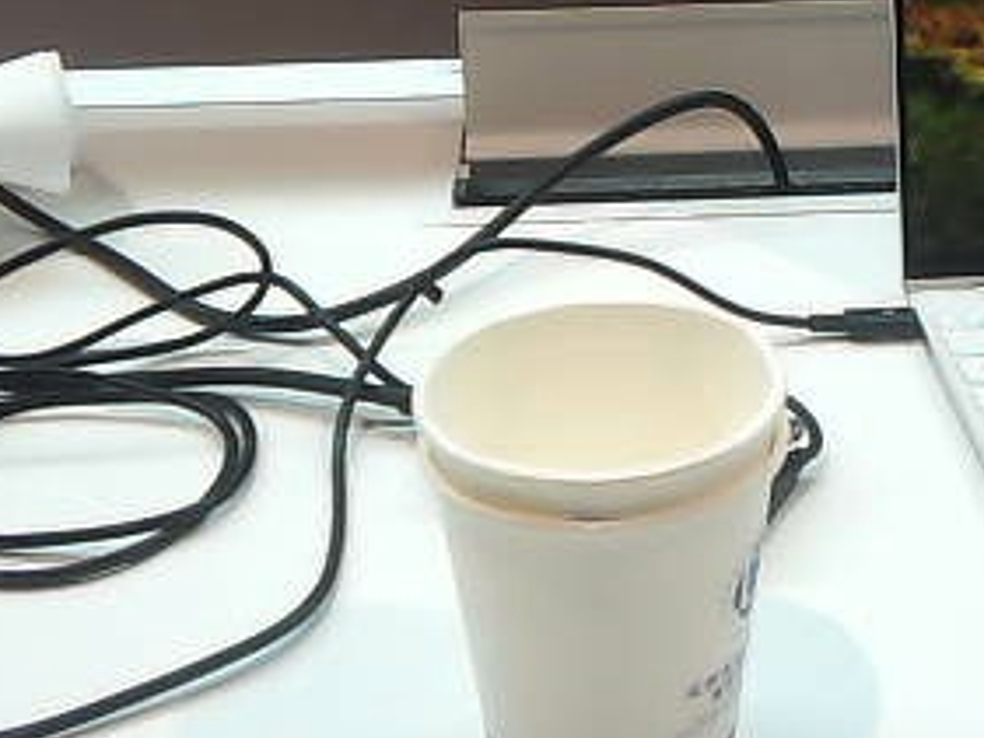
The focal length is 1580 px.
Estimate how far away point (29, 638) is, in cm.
39.4
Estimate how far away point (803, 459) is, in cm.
44.5
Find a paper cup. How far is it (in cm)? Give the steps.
Position in the image: (600, 550)
Opposite edges: (459, 603), (763, 536)
Span in the image = sqrt((763 - 459)^2 + (603 - 536)^2) = 311 px
True span: about 6.1 cm
Depth = focal length * true span / span in the image = 1580 * 6.1 / 311 = 31.0 cm
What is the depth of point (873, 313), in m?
0.529
